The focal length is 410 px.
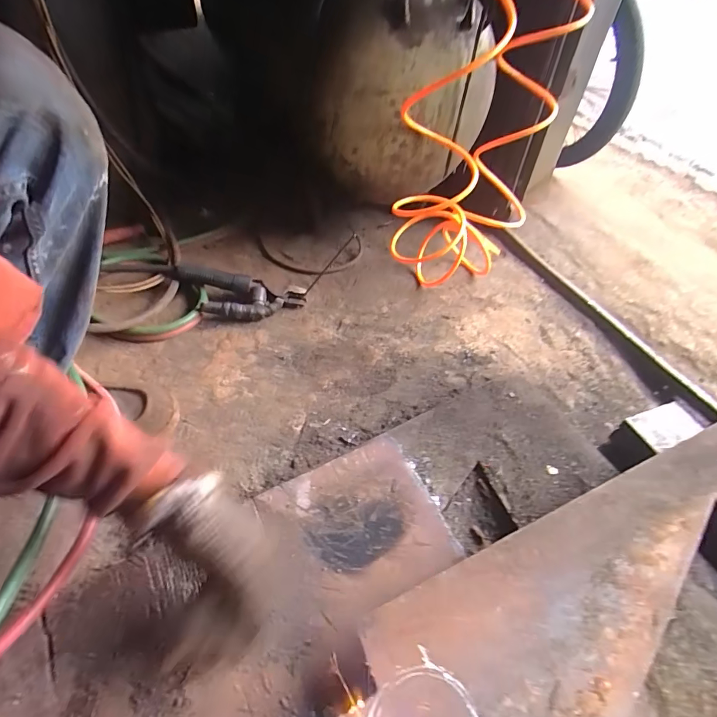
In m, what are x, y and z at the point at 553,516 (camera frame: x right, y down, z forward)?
(0.211, 0.171, 0.445)

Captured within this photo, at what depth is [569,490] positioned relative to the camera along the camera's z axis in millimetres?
508

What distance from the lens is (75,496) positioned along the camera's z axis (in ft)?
1.123

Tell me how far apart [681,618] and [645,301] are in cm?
58.1

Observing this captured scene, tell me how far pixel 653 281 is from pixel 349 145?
67.6 cm

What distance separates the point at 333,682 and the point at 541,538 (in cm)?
24.7

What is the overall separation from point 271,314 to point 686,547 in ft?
2.096

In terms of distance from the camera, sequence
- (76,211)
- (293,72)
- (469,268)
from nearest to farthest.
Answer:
1. (76,211)
2. (469,268)
3. (293,72)

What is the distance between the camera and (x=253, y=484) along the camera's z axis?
20.94 inches

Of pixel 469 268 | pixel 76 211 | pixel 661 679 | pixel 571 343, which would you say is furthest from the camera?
pixel 469 268

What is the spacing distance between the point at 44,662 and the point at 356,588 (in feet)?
0.966

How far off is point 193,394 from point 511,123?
72.0 centimetres

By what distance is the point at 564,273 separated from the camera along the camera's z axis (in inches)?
33.84

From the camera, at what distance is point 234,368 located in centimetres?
65.1

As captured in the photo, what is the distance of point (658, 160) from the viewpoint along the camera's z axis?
1.536 metres

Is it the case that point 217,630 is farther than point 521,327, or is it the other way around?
point 521,327

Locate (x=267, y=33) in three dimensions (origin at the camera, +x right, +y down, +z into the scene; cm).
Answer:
(-23.4, -83.7, 105.8)

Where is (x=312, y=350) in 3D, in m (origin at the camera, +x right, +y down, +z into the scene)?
(-0.078, -0.013, 0.686)

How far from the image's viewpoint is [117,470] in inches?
12.95

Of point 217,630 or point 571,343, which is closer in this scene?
point 217,630

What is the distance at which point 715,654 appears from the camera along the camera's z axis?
404mm

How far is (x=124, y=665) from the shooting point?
1.254ft

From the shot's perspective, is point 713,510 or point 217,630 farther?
point 713,510
